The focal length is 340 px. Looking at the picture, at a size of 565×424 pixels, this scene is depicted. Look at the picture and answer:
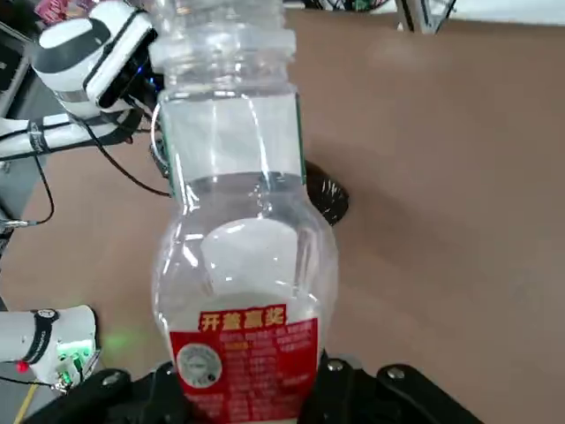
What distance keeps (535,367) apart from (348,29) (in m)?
0.683

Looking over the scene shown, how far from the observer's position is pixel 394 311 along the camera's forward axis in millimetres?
554

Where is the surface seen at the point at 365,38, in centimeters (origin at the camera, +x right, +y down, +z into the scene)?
(16.8, -35.8, 69.5)

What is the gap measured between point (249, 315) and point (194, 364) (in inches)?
0.80

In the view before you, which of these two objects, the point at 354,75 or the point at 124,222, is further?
the point at 124,222

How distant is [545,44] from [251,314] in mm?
674

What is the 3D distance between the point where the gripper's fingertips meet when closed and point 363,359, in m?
0.468

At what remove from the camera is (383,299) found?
1.858 feet

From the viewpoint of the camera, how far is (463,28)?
0.599 m

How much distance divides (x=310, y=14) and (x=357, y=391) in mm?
856

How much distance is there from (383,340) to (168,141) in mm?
549

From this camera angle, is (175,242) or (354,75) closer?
(175,242)

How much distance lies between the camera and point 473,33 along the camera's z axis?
1.934ft

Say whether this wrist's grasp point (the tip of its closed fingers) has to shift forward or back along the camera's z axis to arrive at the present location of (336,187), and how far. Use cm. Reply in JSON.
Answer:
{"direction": "forward", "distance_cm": 42.9}

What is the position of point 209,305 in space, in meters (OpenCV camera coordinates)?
(-0.019, 0.024, 0.088)

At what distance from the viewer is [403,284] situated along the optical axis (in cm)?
55.6

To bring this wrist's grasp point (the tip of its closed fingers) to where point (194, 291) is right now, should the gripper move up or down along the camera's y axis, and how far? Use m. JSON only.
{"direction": "up", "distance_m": 0.034}

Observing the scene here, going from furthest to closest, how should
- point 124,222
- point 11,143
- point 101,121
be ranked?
1. point 124,222
2. point 11,143
3. point 101,121

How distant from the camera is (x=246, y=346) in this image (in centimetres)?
8.8

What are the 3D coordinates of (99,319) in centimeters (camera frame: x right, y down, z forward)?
(-49.8, 28.6, 91.8)

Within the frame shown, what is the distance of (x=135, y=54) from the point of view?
1.282 feet

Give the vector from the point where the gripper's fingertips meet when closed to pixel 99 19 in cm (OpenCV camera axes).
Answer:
(-21.1, -28.5, 24.7)

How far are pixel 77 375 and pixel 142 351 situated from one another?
0.197 meters

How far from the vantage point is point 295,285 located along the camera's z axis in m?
0.092

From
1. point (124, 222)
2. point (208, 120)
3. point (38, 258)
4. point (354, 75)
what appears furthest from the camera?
point (38, 258)

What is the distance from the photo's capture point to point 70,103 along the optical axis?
44.6cm

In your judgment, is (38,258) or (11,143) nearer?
(11,143)
